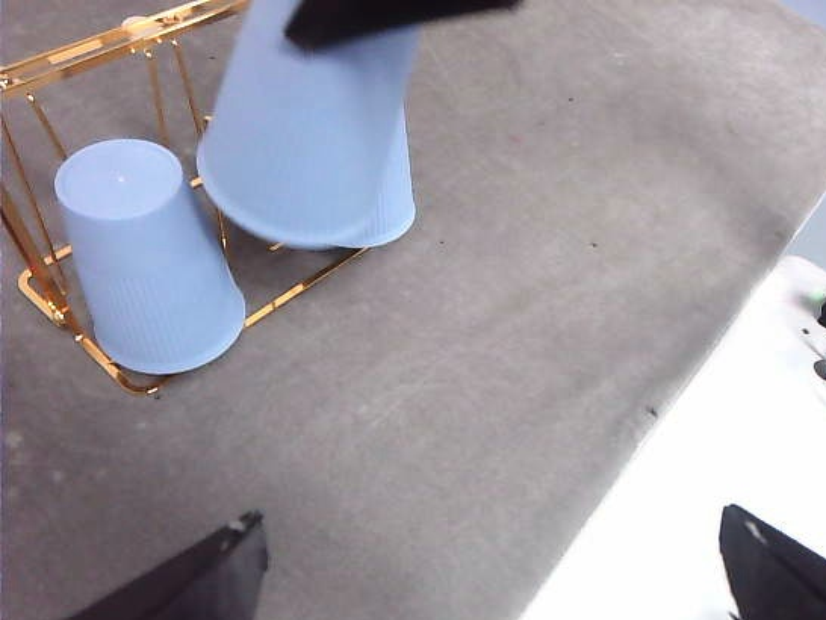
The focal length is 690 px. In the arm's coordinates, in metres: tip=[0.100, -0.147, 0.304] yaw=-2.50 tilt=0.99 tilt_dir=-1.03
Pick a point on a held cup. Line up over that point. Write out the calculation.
Held cup: pixel (304, 127)
Spot straight below the gripper: below the image
Gap right in the image ≈ -0.080 m
Gap up in the image ≈ 0.249 m
Image right, in the arm's axes = (cos(yaw), sin(yaw)) = (cos(-2.50), sin(-2.50)) = (-0.801, -0.598)
Image up, in the arm's axes = (-sin(yaw), cos(yaw)) = (0.598, -0.801)
Move = gap right × image right + gap up × image up = -0.080 × (-0.801, -0.598) + 0.249 × (0.598, -0.801) = (0.213, -0.152) m
Target = tip + move = (0.100, -0.147) + (0.213, -0.152) = (0.313, -0.299) m
Distance to move = √(0.213² + (-0.152)²) = 0.262 m
Lined up before moving (within 0.02 m)? 0.262 ≥ 0.02, so no
